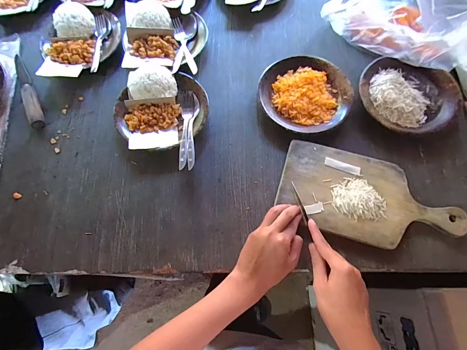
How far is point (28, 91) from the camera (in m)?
0.58
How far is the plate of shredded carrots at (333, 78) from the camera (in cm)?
55.3
